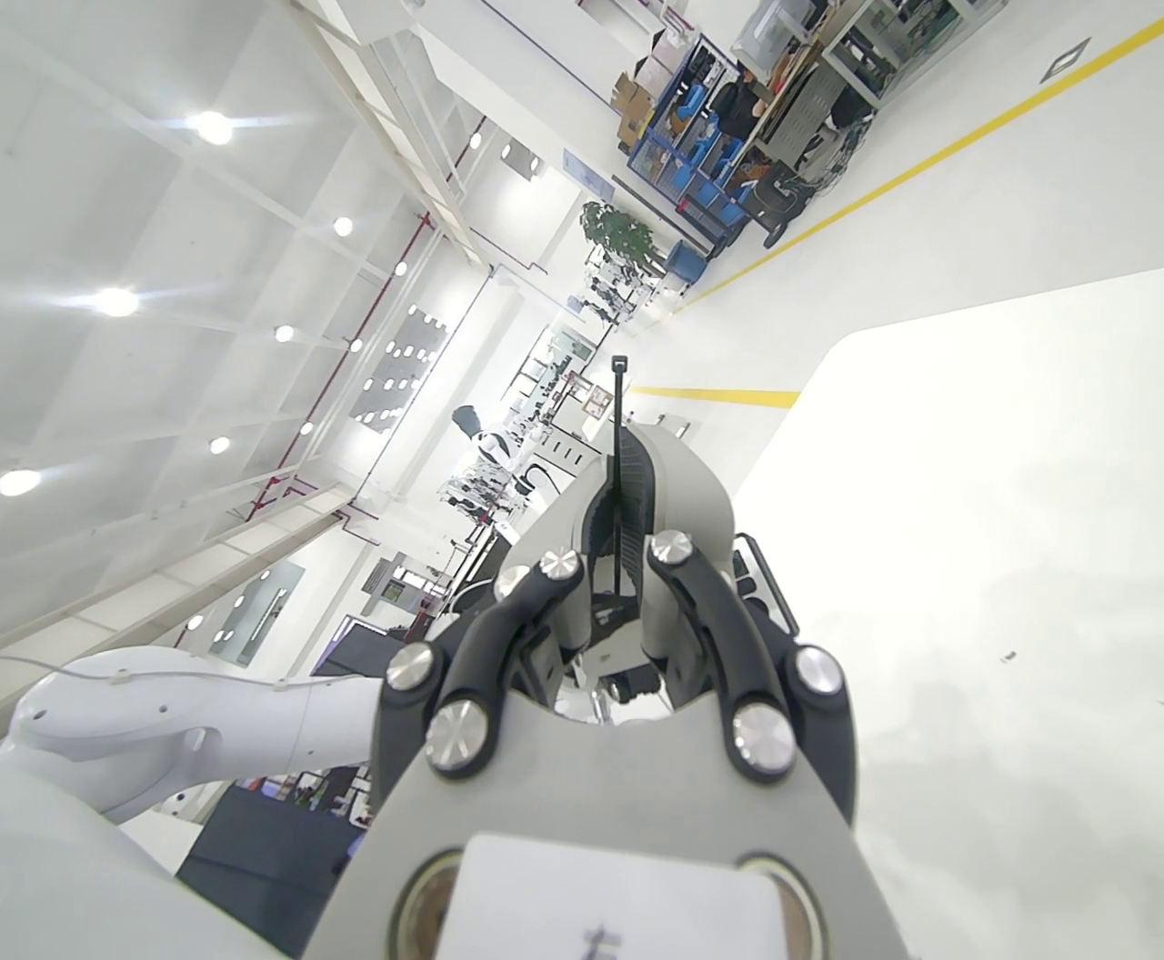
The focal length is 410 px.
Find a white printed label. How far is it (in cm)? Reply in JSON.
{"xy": [523, 898], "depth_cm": 4.5}
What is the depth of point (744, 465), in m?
2.122
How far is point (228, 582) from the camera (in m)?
5.359
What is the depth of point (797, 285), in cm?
273.9
